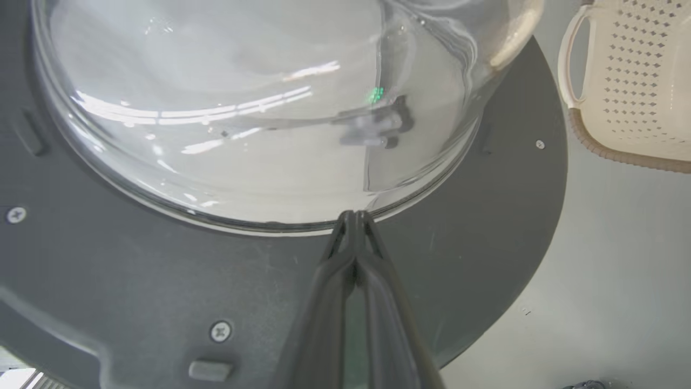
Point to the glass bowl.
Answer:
(242, 108)

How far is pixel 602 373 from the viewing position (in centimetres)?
37.7

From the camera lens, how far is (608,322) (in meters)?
0.38

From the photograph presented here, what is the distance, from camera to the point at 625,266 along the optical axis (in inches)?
14.37

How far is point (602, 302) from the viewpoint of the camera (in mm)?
391

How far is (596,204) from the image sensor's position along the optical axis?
0.41 m

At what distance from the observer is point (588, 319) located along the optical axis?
0.41 metres

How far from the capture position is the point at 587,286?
0.41 m

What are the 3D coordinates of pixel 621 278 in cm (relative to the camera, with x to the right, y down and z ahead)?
(40.6, 12.5, 36.9)

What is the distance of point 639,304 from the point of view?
34.3 cm
